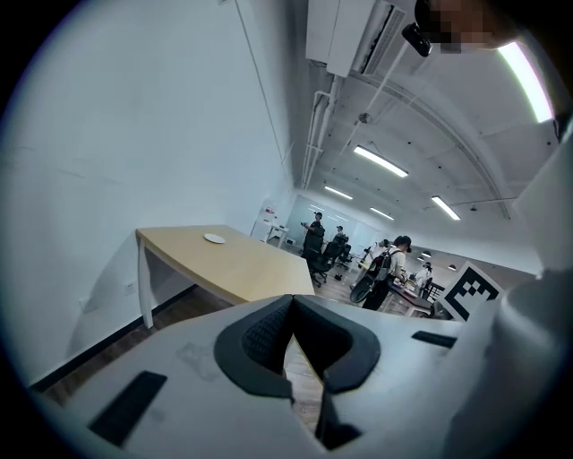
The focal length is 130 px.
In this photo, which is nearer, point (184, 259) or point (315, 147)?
point (184, 259)

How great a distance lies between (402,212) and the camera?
4.416 m

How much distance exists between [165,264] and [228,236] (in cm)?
53.0

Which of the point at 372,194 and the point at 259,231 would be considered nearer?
the point at 259,231

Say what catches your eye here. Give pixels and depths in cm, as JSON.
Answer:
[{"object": "small white disc", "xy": [213, 238], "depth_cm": 86.4}, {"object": "wooden table", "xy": [235, 266], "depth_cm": 65.7}]

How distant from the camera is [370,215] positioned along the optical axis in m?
4.598

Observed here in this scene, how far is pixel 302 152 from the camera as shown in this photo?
3.907 metres

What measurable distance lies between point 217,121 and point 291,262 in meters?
1.192

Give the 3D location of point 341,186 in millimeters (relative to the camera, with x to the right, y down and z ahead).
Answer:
(1933, -1557, 4586)

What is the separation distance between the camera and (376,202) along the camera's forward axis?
4.534m

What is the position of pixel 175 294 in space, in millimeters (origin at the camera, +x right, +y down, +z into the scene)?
(-960, 557, 883)

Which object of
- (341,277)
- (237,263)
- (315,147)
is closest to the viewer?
(237,263)

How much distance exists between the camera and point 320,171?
15.027 feet

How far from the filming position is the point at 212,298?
1195 mm

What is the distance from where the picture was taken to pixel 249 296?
1.581 feet

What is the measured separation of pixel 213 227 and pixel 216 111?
91.7cm

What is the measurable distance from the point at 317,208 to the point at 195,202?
4245 mm

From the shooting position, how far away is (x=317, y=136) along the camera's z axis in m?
2.342
